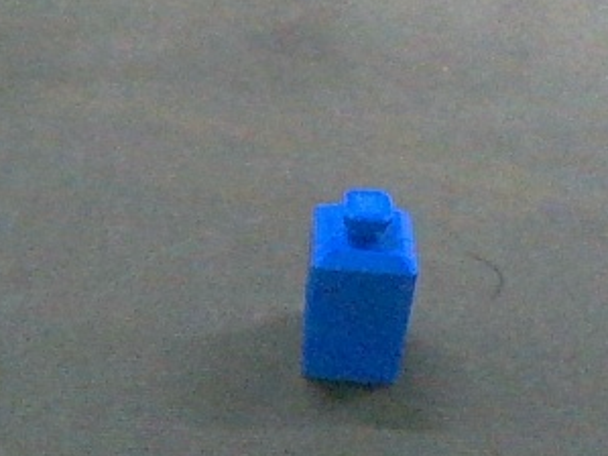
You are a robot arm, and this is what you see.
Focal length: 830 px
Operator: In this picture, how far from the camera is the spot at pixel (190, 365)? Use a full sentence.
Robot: The spot at pixel (190, 365) is at a depth of 39.7 centimetres.
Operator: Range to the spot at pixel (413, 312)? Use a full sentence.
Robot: Seen from the camera, the spot at pixel (413, 312) lies at a depth of 44.1 centimetres.
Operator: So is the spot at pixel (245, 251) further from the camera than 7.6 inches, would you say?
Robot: yep
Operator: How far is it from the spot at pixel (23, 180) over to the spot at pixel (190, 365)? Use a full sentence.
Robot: The spot at pixel (190, 365) lies at a distance from the spot at pixel (23, 180) of about 19.8 centimetres.
